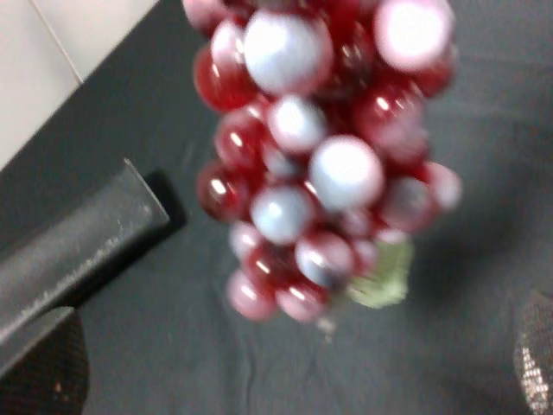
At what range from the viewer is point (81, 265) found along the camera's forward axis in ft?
1.322

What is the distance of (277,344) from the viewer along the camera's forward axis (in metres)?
0.382

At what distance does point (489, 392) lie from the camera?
0.339 m

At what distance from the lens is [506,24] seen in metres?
0.510

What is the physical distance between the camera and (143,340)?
1.320ft

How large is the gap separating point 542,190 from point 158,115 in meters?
0.349

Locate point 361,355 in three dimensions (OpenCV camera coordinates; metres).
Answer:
(0.060, 0.105, 0.368)

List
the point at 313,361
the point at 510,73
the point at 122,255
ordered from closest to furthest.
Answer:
the point at 313,361
the point at 122,255
the point at 510,73

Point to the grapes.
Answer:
(320, 174)

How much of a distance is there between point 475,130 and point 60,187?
14.64 inches

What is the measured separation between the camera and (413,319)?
1.227 feet

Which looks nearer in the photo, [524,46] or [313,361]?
[313,361]

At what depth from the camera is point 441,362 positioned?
0.355m

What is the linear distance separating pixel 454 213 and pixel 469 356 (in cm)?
11.1

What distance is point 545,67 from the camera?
47.2 cm

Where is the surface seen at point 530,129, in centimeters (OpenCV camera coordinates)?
(21.1, -6.2, 43.9)

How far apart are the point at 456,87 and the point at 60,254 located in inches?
14.40
